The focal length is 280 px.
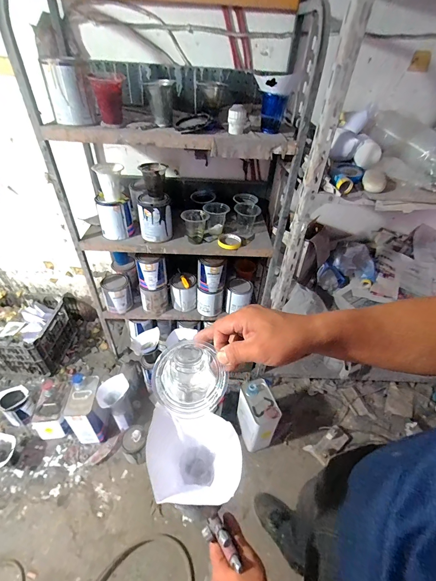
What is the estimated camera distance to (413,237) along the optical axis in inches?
51.98

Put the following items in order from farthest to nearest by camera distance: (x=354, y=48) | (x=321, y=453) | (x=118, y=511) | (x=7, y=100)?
(x=321, y=453) > (x=118, y=511) > (x=7, y=100) > (x=354, y=48)

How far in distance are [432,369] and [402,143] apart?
767 millimetres

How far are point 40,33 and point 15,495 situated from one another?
1555mm

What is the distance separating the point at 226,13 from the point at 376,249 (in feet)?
3.499

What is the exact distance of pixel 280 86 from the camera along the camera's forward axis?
0.660 metres

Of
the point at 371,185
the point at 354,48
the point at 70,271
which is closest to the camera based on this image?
the point at 354,48

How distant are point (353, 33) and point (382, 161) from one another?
384mm

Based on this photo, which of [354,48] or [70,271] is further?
[70,271]

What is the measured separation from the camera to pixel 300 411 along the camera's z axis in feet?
4.609

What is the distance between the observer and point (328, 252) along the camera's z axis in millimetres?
1198

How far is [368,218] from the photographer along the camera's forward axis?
1316mm

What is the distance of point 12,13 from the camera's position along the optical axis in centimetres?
75.5

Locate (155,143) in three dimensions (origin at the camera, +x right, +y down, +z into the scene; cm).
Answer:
(-16.3, -38.3, 71.7)

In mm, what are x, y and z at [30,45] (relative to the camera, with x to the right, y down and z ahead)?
(-543, -711, 798)

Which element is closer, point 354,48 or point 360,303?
point 354,48

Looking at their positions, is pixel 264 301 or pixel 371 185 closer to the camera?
pixel 371 185

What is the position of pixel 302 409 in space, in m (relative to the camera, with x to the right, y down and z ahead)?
(0.430, 0.610, 1.405)

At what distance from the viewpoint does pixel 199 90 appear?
84.6 cm

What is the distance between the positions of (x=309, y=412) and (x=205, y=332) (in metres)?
1.278

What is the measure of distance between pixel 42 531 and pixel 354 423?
137.8 centimetres

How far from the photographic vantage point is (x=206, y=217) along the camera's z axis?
2.998 ft

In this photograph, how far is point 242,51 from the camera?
2.707ft
